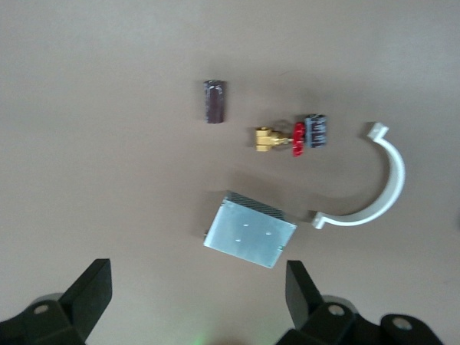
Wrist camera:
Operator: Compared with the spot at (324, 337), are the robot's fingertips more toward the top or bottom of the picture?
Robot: The robot's fingertips are closer to the top edge than the spot at (324, 337).
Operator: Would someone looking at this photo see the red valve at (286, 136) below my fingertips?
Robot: No.
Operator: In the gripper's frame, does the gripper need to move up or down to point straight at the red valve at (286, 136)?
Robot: You'd move up.
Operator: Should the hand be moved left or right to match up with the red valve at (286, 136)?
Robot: For the red valve at (286, 136), it's right.
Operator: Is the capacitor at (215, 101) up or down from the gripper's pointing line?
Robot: Shift up.
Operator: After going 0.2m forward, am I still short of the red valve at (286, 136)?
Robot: Yes.
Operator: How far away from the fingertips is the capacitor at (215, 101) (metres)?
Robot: Something like 0.316m.
